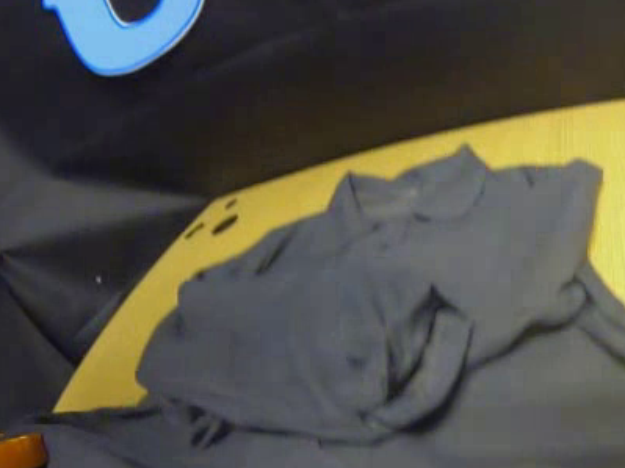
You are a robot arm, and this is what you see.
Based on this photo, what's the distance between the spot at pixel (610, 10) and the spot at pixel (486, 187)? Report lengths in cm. 30.1 cm or so.
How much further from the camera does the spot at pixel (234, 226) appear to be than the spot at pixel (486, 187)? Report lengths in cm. It's 34.6 cm deeper.
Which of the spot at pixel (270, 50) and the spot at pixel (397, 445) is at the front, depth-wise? The spot at pixel (397, 445) is closer to the camera.
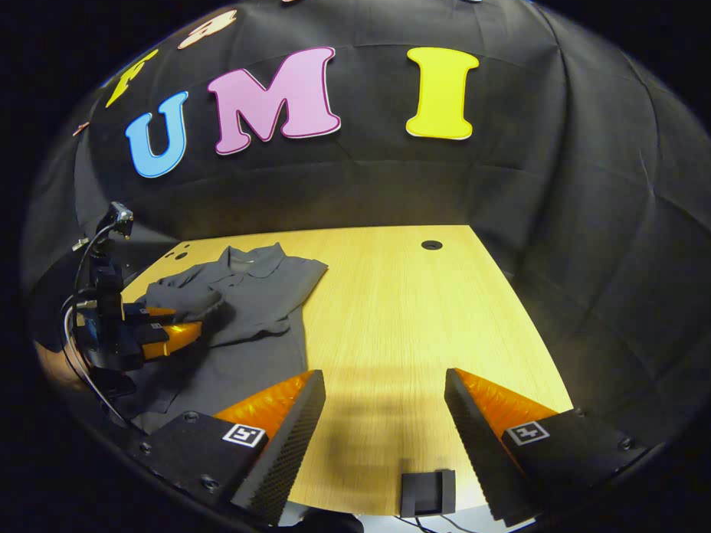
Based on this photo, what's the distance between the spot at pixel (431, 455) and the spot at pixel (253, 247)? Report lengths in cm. 68.5 cm or so.
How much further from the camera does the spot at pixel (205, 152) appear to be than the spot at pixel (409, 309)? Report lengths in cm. It's 17.6 cm deeper.
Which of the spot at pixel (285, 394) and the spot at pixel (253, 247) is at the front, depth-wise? The spot at pixel (285, 394) is closer to the camera.
